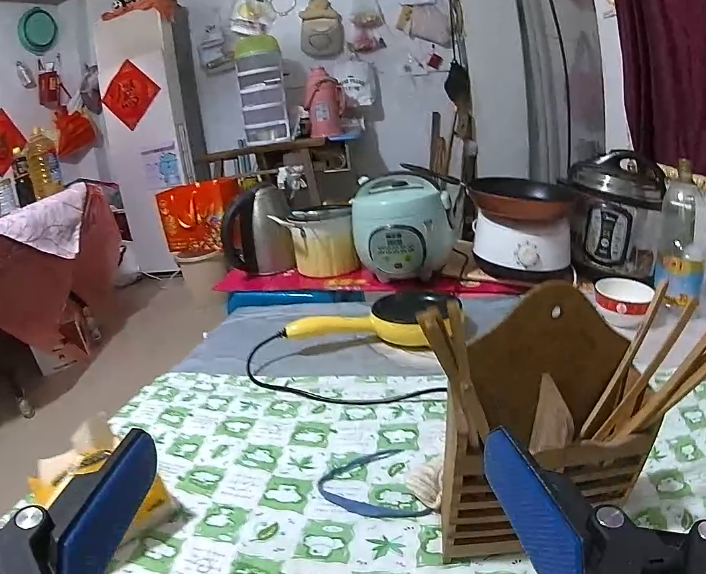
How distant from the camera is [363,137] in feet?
7.50

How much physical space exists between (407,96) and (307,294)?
68.00 inches

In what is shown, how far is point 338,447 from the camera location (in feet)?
1.31

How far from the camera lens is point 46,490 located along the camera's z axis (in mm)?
232

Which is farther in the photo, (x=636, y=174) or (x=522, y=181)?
(x=522, y=181)

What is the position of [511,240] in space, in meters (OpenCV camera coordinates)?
(0.323, -0.097, 0.783)

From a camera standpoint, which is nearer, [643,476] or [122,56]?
[643,476]

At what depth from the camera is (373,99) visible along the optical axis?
2.12 metres

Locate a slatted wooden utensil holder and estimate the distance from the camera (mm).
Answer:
[539, 430], 249 mm

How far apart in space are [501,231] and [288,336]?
48.3 centimetres

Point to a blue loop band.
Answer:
(367,490)

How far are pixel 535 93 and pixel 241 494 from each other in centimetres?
228.9

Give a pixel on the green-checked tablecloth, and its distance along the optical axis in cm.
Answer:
[294,529], 29.3 cm

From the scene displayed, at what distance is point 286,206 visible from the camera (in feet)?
3.32

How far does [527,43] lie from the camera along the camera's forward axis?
1.79 meters

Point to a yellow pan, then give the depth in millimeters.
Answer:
(387, 324), 619 millimeters

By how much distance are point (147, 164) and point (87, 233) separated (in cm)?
80.4

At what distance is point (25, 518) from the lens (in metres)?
0.05

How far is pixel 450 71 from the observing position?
203.3 centimetres

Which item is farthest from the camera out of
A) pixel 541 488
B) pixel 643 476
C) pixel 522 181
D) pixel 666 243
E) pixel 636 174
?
pixel 522 181

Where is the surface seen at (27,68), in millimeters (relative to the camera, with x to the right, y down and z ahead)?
(-2096, -1524, 1767)
